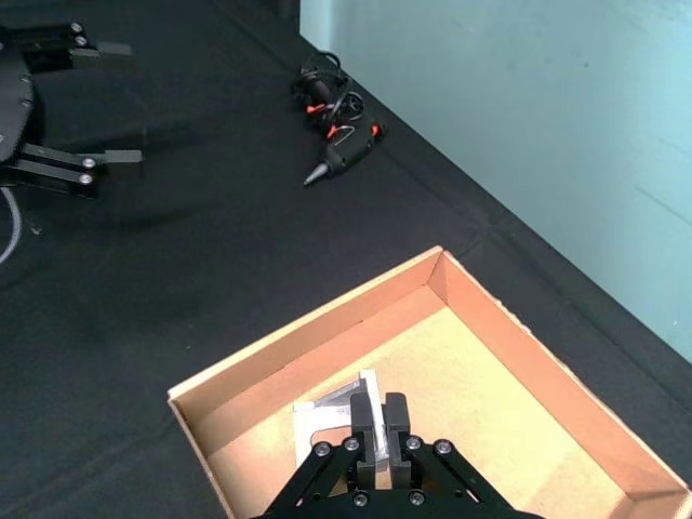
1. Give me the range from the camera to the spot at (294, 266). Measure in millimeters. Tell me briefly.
The distance from the camera to the spot at (294, 266) is 327 millimeters.
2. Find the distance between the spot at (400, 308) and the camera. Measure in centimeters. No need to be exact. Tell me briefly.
Along the camera's viewing axis, the spot at (400, 308) is 31 centimeters out.
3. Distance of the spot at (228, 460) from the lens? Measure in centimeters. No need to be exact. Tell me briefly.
In this image, the depth of the spot at (228, 460) is roughly 23 centimeters.
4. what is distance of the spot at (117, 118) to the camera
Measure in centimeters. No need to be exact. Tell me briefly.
The distance from the camera to the spot at (117, 118) is 40 centimeters.
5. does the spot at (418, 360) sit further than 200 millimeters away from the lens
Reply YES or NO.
YES
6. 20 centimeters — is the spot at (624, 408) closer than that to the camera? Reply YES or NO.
NO
